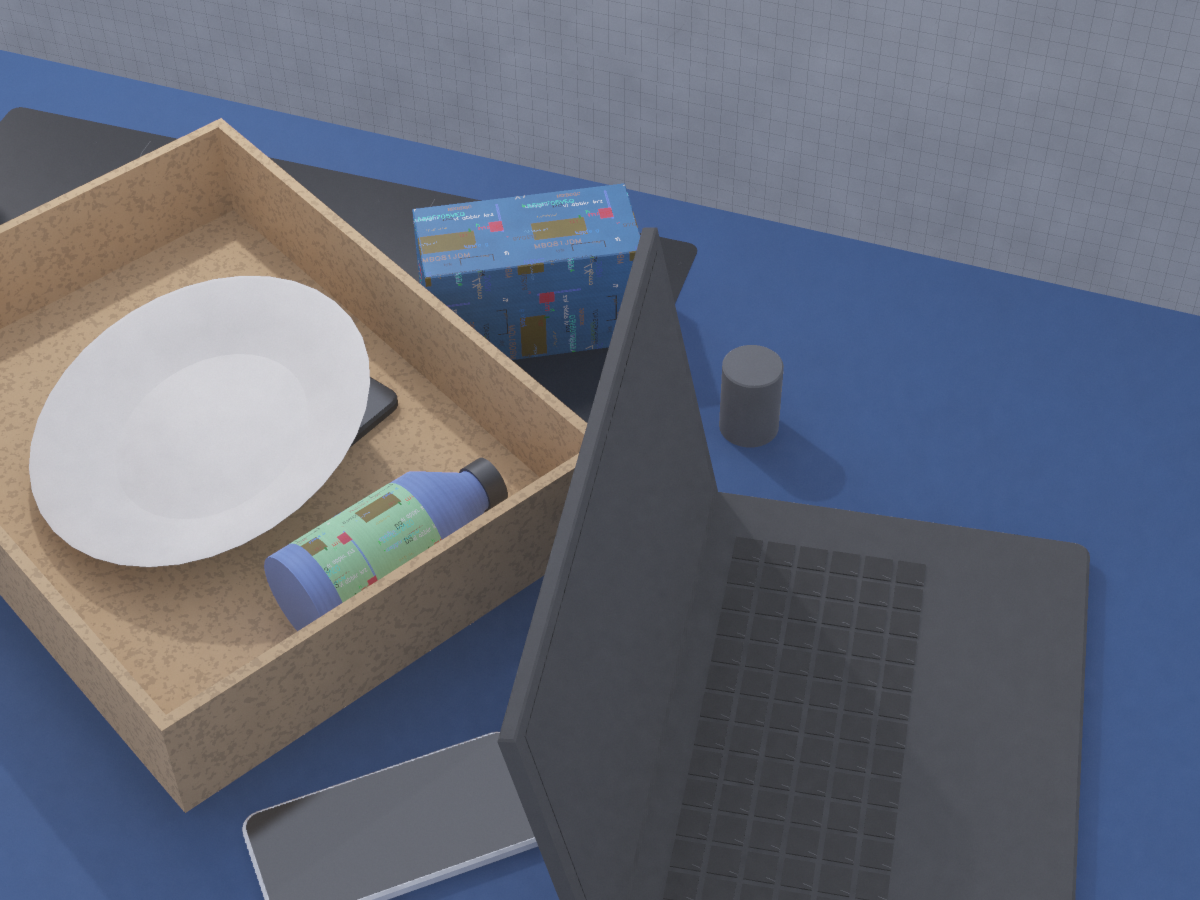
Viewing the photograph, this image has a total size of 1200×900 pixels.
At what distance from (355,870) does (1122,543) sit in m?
0.489

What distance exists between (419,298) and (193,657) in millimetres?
260

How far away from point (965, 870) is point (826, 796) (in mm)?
81

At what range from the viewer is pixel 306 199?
4.209 feet

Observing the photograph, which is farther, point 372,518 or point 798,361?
point 798,361

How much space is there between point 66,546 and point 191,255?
0.858 feet

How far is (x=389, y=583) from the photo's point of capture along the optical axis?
1.065 meters

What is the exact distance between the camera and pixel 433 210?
1.266 m

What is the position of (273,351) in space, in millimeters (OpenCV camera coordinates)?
(-203, -61, 1237)

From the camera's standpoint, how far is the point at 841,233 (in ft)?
5.694

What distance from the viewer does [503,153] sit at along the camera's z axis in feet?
5.921

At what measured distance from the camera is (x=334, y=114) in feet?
6.044

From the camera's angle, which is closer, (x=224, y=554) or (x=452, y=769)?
(x=452, y=769)

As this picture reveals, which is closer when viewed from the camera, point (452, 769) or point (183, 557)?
point (452, 769)

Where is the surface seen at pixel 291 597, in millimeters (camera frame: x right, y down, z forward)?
(-172, 82, 1111)

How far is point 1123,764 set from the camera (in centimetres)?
107.3

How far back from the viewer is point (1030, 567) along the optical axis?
1.152m

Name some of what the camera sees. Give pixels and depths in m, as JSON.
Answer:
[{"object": "bottle", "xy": [378, 537], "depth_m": 1.107}, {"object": "plate", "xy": [199, 421], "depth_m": 1.219}]
